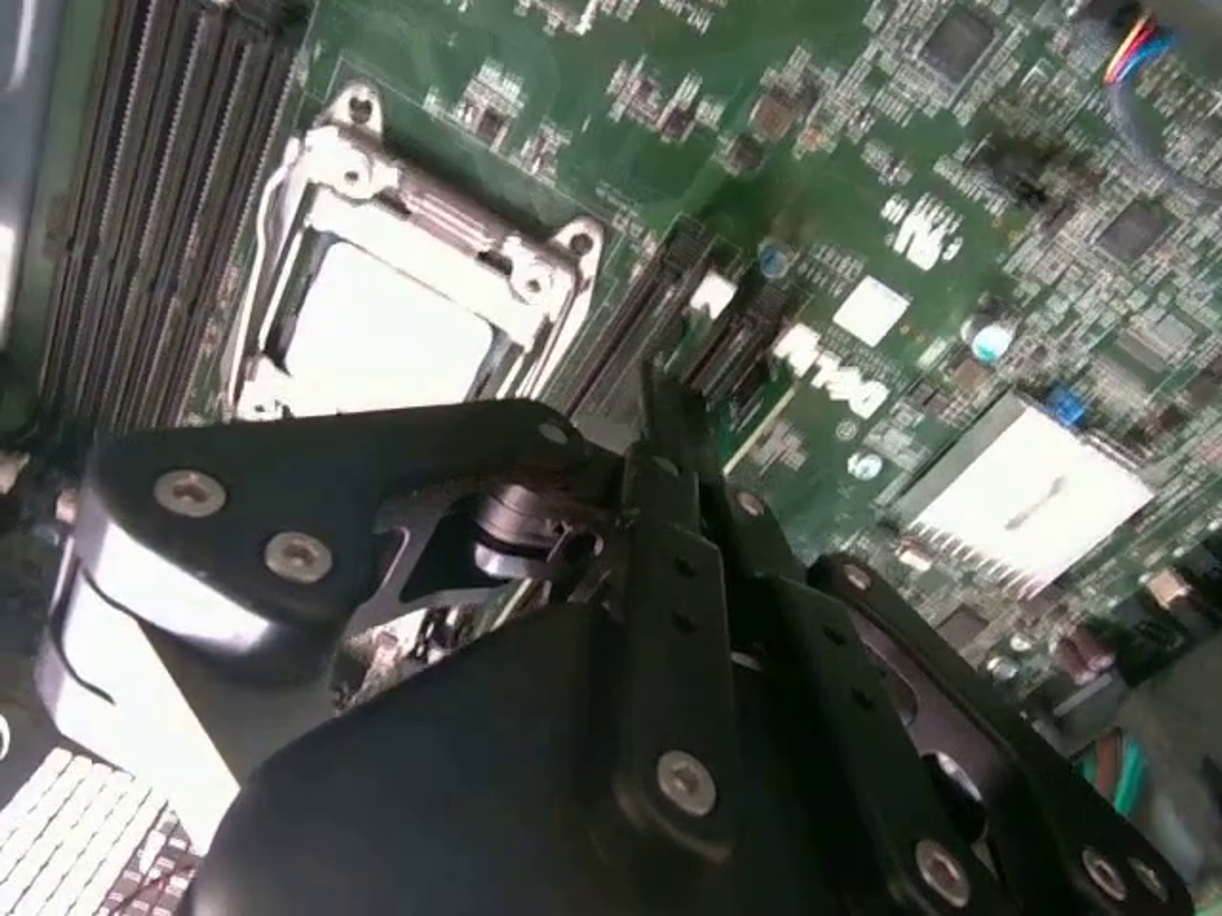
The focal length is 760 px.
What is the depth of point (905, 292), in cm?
17.6
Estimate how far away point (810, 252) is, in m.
0.173
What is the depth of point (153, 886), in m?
0.218
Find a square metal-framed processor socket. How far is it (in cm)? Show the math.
Pixel: (392, 296)
Edges: (257, 223), (538, 392)
Size in pixels = sqrt((538 - 257)^2 + (392 - 223)^2) = 328 px
Physical size: about 7.7 cm
Depth = focal length * physical size / size in pixels = 760 * 7.7 / 328 = 17.8 cm
